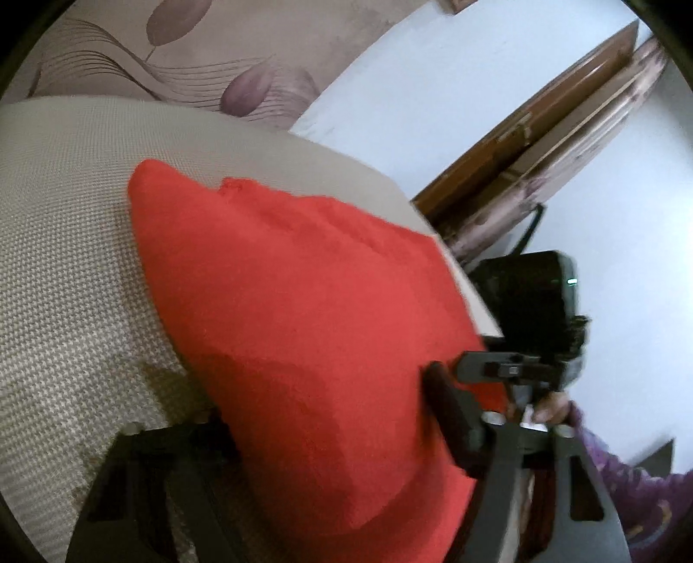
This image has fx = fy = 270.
the spot at pixel 132,277 camera depth - 98 mm.
the spot at pixel 197,147 camera depth - 177 mm.
the spot at pixel 405,189 camera depth - 701 mm.
the spot at pixel 227,144 camera depth - 210 mm.
the spot at pixel 123,302 camera depth - 89 mm.
the spot at pixel 506,108 camera depth - 514 mm.
the spot at pixel 463,242 distance from lens - 1063 mm.
